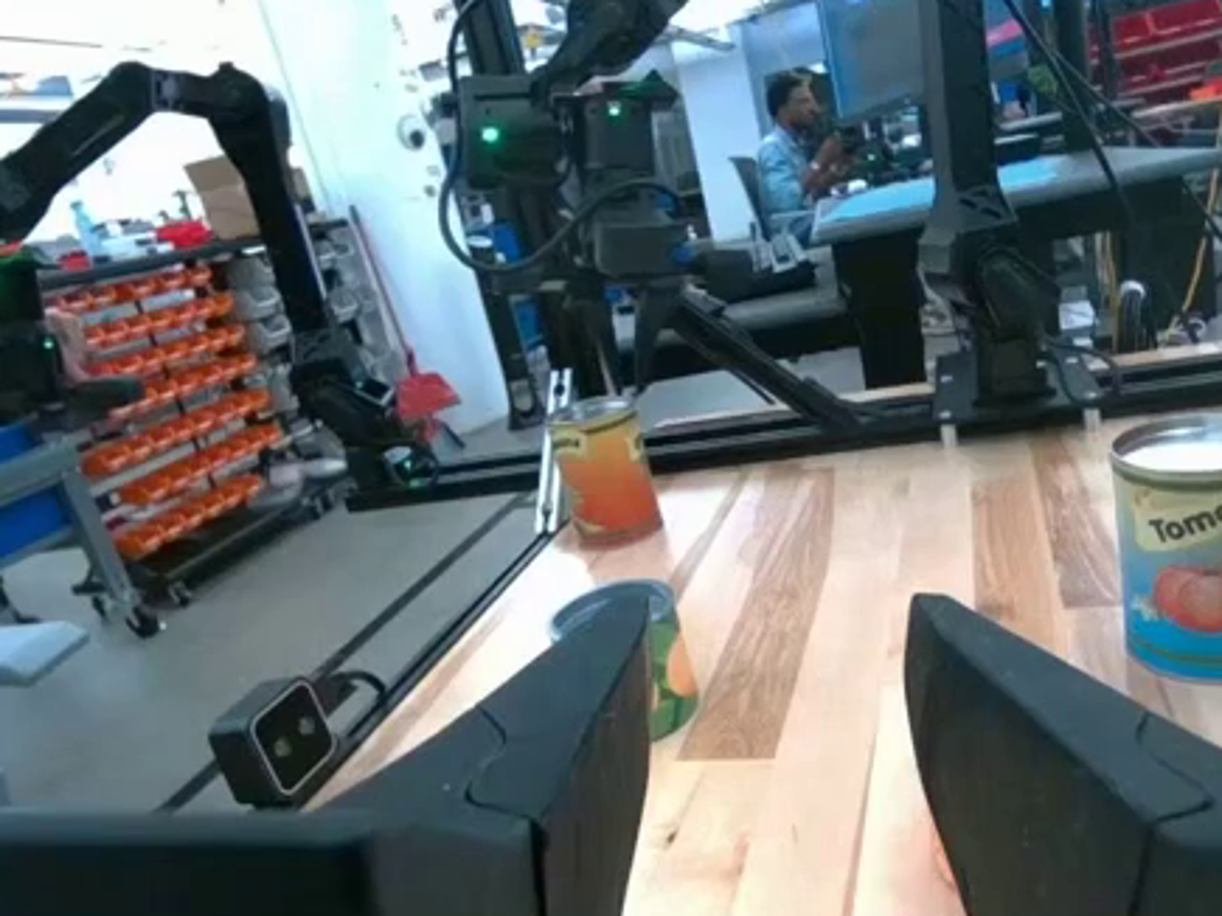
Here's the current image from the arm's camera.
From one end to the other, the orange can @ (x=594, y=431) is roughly 106 mm.
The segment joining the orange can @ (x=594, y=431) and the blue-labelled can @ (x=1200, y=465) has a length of 404 mm.
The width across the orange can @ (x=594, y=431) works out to 62 mm.
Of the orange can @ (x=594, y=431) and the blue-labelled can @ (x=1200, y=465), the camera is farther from the orange can.
